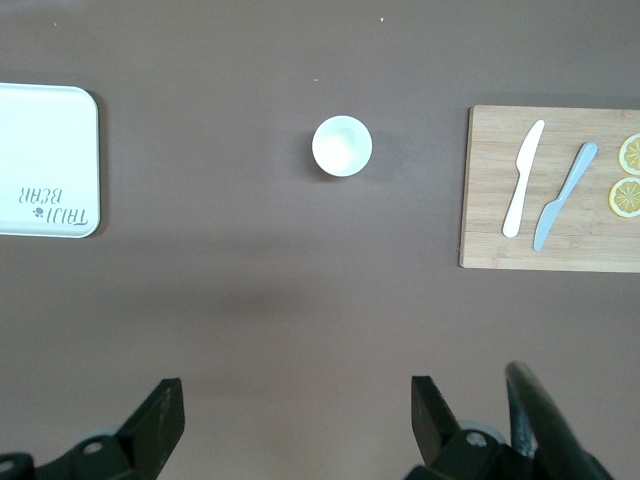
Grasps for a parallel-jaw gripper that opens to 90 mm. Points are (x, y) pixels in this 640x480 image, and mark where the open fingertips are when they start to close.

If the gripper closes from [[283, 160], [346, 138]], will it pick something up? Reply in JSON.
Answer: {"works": false, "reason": "slips"}

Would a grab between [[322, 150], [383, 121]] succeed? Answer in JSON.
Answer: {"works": false, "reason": "finger_hits_object"}

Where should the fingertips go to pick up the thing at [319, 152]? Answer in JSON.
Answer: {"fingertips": [[310, 137], [371, 162]]}

